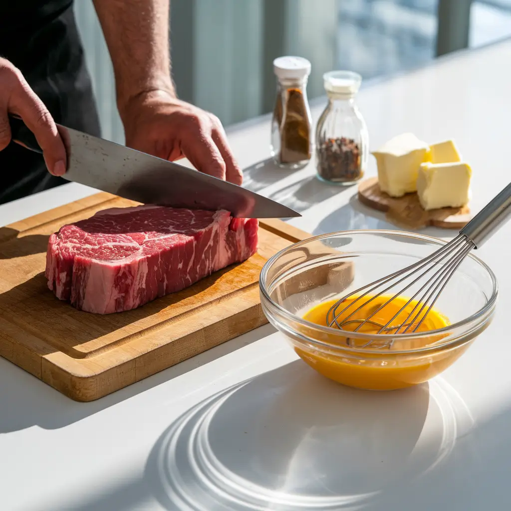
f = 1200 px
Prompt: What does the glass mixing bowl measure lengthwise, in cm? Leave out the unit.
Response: 17.5

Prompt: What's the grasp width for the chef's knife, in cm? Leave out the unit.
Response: 4.1

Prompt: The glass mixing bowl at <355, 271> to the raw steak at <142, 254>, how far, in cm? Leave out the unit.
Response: 17.4

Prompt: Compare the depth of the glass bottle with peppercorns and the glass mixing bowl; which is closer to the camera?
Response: glass mixing bowl

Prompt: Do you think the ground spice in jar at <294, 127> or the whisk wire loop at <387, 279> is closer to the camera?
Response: whisk wire loop

